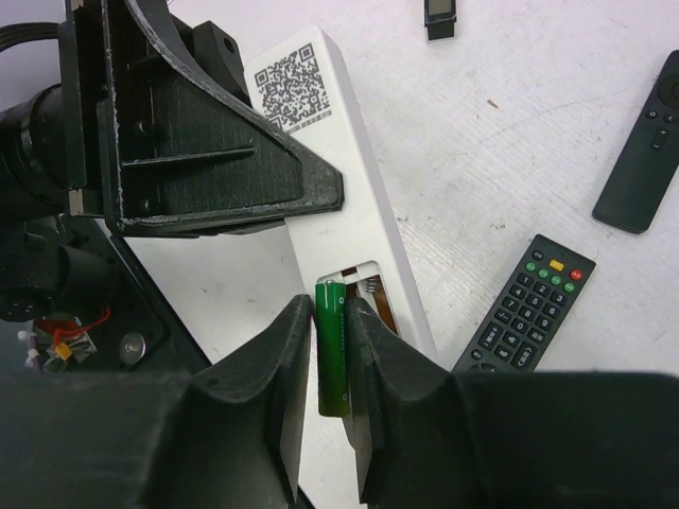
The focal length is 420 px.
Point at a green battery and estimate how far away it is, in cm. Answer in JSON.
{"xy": [331, 294], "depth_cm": 13.6}
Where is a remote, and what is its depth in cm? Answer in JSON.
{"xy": [536, 299], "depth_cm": 30.5}
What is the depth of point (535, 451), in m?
0.030
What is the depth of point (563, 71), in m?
0.358
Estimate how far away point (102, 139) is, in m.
0.152
